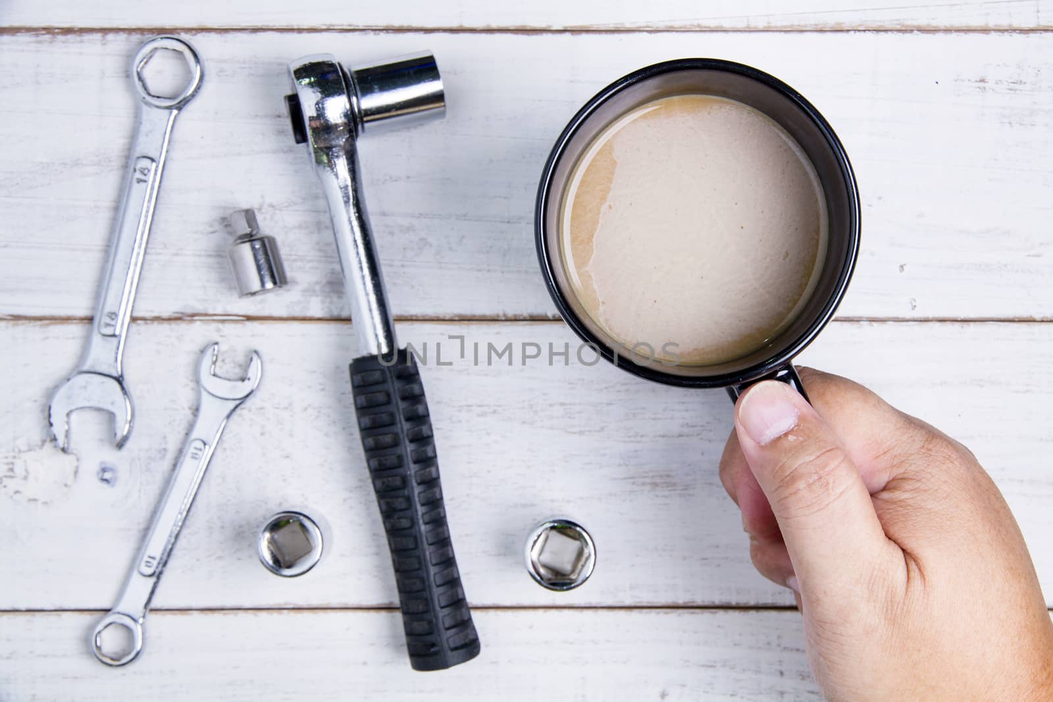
how big is the socket ratchet wrench seen at [378, 352] lengthwise around 22 centimeters
Jaw opening for the black coffee mug seen at [787, 119]? around 11 centimeters
How much length does the black rubber grip seen at [414, 510] have? around 11 centimeters
Work out how long the combination wrench seen at [124, 254] is. around 16 centimeters
Range to the black rubber grip seen at [414, 510]? around 42 centimeters
